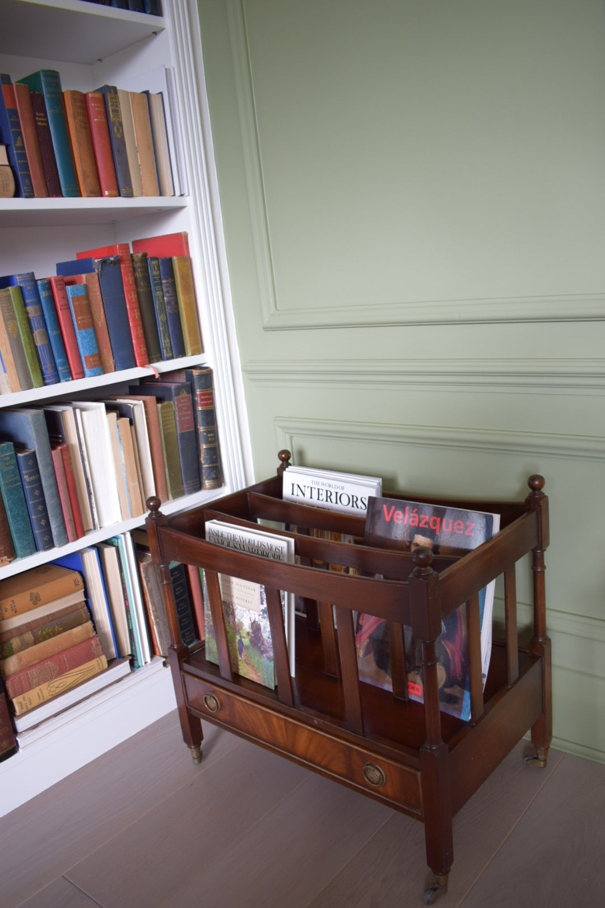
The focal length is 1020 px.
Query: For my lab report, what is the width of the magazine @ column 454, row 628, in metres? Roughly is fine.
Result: Around 0.21 metres.
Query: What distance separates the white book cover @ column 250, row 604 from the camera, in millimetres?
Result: Around 1606 millimetres.
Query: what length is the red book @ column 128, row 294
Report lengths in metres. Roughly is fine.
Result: Around 0.22 metres.
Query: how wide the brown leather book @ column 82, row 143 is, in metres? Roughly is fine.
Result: Around 0.03 metres.
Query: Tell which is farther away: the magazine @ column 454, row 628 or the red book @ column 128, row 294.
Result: The red book.
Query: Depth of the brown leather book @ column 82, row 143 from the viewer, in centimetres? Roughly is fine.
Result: Around 172 centimetres.
